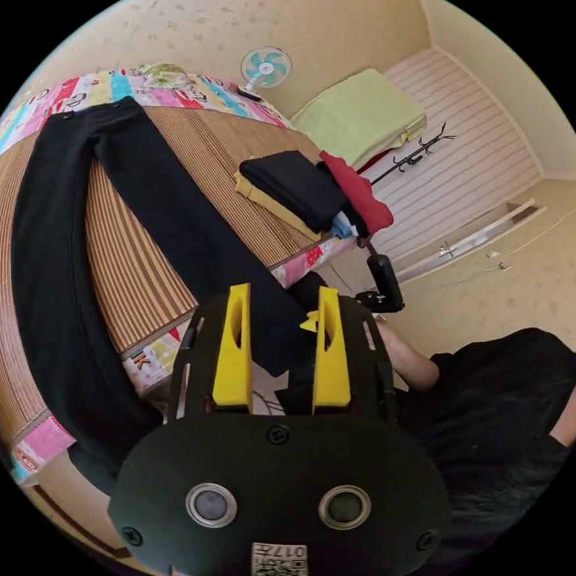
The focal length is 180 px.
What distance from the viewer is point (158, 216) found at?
0.917ft

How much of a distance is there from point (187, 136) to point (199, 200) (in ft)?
1.073

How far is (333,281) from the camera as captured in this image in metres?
1.668

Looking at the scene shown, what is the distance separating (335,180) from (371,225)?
0.653 feet

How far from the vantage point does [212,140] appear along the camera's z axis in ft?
1.561

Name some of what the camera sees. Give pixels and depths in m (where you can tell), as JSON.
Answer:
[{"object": "black pants", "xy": [166, 211], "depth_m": 0.291}, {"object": "fan", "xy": [265, 69]}, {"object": "bed", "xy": [133, 277], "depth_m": 0.228}, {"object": "person", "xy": [495, 395]}]

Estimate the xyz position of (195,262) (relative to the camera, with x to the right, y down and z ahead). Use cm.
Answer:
(-16.2, -4.6, 30.0)

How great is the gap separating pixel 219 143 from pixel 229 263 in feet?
1.572

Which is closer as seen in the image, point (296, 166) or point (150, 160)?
point (150, 160)

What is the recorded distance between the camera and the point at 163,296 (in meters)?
0.250

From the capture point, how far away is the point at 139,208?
262mm

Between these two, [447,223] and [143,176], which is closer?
[143,176]

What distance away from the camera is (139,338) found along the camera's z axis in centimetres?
20.9

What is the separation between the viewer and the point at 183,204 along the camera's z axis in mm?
316

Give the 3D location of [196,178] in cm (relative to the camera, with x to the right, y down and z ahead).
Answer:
(-23.2, -27.8, 38.9)

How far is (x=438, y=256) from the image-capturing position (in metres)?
1.281

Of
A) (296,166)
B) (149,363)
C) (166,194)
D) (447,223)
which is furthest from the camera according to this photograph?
(447,223)

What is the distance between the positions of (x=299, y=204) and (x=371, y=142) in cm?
165.3
